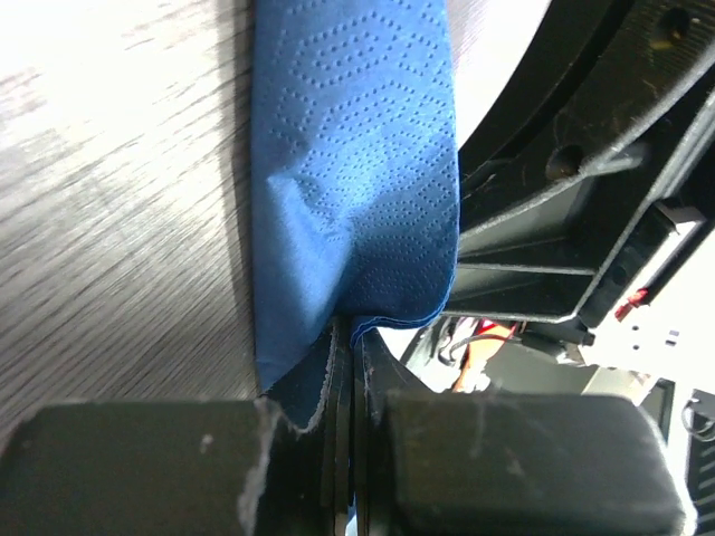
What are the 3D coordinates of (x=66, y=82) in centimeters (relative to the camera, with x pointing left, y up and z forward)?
(3.6, 2.3, 5.4)

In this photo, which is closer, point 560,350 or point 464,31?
point 464,31

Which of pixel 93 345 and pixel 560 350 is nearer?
pixel 93 345

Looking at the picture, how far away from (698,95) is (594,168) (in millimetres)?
25

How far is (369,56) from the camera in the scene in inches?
3.06

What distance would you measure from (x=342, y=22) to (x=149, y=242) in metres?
0.050

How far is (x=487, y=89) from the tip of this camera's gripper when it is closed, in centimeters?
17.7

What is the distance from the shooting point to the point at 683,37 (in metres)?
0.090

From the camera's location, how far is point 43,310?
0.064 m

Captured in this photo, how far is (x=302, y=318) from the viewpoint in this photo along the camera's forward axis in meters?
0.115

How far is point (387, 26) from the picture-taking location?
2.97 inches

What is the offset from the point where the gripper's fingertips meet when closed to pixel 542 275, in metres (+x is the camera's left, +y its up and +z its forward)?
(-0.068, 0.017, 0.004)

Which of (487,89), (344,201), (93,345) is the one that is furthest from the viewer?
(487,89)

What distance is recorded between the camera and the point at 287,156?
87 mm

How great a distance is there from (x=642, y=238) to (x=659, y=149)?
0.027 meters

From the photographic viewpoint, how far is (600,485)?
3.0 cm

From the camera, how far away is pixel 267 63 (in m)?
0.077

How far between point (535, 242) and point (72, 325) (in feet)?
0.413

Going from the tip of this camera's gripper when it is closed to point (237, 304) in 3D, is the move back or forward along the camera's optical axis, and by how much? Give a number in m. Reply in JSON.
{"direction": "back", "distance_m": 0.039}

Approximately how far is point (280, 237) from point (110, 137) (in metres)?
0.042

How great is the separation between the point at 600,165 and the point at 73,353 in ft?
0.387

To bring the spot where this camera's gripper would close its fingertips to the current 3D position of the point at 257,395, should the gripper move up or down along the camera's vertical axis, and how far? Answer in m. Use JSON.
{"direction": "down", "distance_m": 0.023}

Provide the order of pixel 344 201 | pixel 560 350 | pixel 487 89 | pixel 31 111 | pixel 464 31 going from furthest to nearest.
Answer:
1. pixel 560 350
2. pixel 487 89
3. pixel 464 31
4. pixel 344 201
5. pixel 31 111

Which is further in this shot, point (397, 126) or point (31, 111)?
point (397, 126)

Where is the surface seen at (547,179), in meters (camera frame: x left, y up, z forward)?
(-0.049, 0.023, 0.112)

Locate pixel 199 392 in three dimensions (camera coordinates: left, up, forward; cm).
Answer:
(4.1, -3.1, 11.1)

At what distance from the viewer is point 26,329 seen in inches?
2.47
